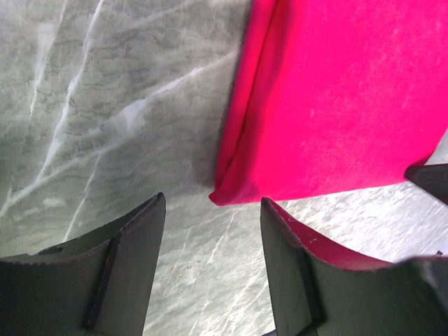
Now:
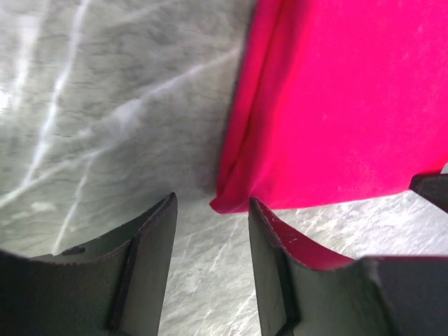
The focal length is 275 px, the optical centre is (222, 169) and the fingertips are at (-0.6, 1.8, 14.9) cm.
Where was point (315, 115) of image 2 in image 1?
[304, 112]
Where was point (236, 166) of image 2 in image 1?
[233, 162]
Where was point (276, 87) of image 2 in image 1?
[269, 87]
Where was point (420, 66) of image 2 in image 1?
[397, 65]
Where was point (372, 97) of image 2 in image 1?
[355, 94]
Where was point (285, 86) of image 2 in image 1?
[278, 86]
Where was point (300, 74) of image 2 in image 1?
[291, 75]
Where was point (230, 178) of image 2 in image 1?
[227, 172]
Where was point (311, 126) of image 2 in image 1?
[300, 123]
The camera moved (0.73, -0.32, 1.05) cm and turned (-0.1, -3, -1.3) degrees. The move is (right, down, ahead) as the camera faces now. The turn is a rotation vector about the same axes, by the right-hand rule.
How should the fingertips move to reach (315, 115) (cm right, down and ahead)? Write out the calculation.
Same point in image 1: (304, 112)
Lens distortion: small
With the camera's turn undone = (304, 112) rotated by (0.1, 3, 1.3) degrees = (321, 113)
Shift in x = 321 − 315 = 6 px, too small to triangulate
Depth ≈ 16.0 cm
Right of the camera = (x − centre x) × depth / focal length = (315 − 222) × 16.0 / 275 = 5.4 cm
Down from the camera = (y − centre y) × depth / focal length = (115 − 169) × 16.0 / 275 = -3.1 cm
From the fingertips = (right, down, depth) − fingertips = (5.4, -3.1, 16.0) − (-0.6, 1.8, 14.9) = (6.0, -4.9, 1.1) cm
If I closed now, would that point be between the fingertips? no
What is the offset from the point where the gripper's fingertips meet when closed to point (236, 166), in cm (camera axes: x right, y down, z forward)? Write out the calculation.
Same point in image 1: (233, 162)
Lens distortion: small, but the point shifts too little to triangulate reliably
Depth ≈ 14.9 cm
Right of the camera = (x − centre x) × depth / focal length = (236 − 222) × 14.9 / 275 = 0.8 cm
Down from the camera = (y − centre y) × depth / focal length = (166 − 169) × 14.9 / 275 = -0.2 cm
From the fingertips = (right, down, depth) − fingertips = (0.8, -0.2, 14.9) − (-0.6, 1.8, 14.9) = (1.4, -2.0, 0.0) cm
If I closed now, would that point be between the fingertips? maybe
